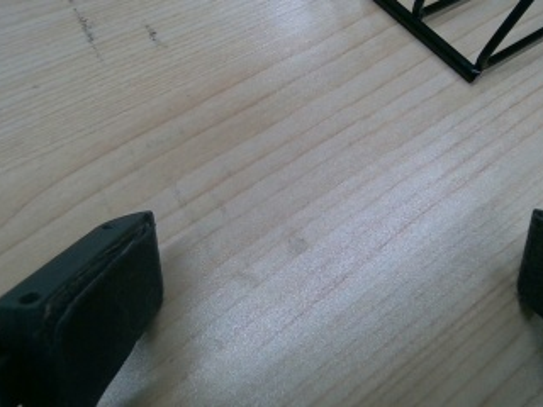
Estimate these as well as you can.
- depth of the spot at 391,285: 9.8 cm.
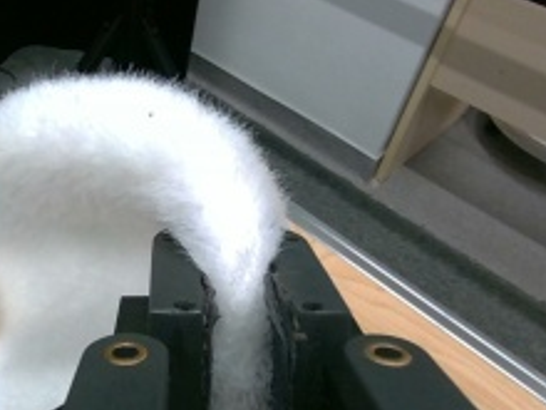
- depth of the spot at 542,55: 124.7 cm.
